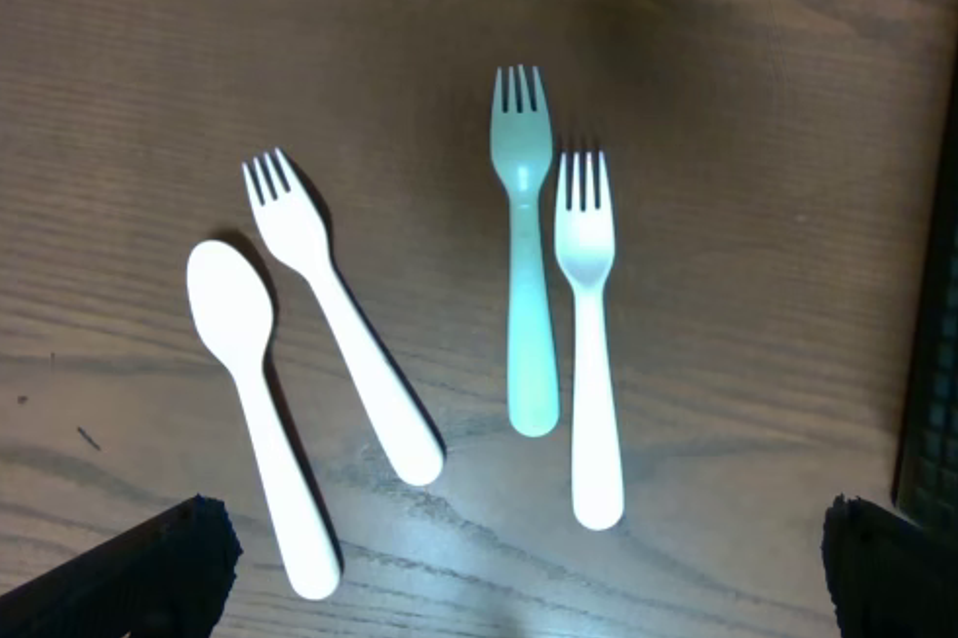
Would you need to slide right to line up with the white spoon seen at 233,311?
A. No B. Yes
A
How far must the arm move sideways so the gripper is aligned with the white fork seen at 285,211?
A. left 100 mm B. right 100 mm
A
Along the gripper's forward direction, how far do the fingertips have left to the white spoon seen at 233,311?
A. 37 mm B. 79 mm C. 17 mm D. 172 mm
D
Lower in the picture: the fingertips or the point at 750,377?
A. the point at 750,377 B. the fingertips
B
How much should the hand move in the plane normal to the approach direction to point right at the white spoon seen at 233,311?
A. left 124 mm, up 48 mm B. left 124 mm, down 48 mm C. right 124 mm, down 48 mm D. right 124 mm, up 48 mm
B
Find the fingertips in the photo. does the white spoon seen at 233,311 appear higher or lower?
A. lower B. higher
B
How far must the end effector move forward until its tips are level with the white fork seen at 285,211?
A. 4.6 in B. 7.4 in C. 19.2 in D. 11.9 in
B
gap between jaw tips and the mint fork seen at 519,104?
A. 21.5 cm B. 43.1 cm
A
